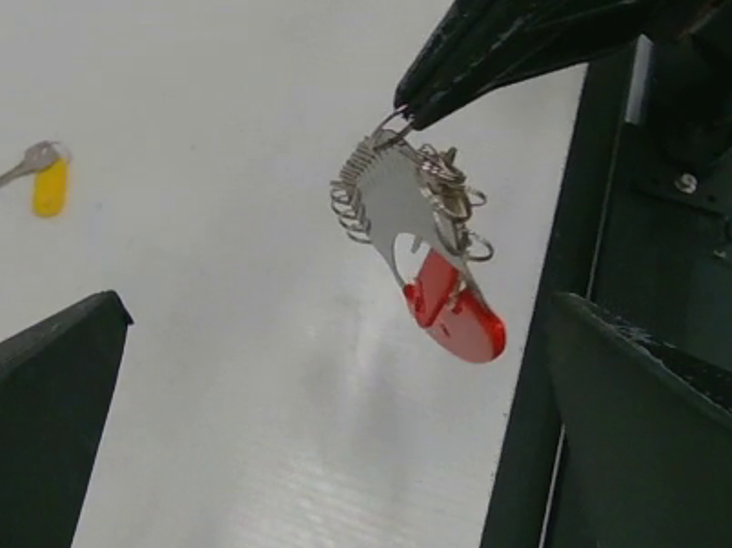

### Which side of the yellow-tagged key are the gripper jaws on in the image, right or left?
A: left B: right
B

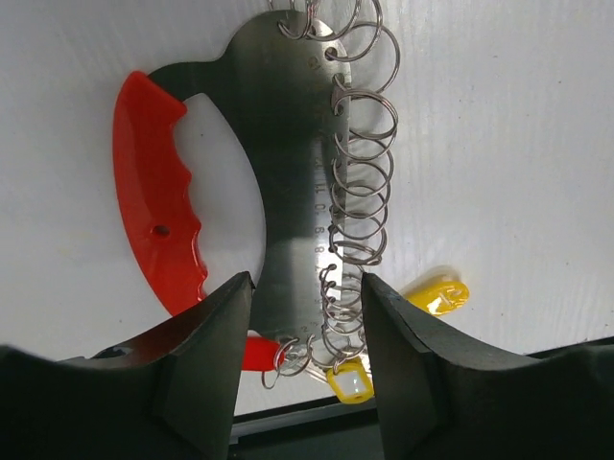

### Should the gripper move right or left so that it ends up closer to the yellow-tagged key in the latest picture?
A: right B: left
A

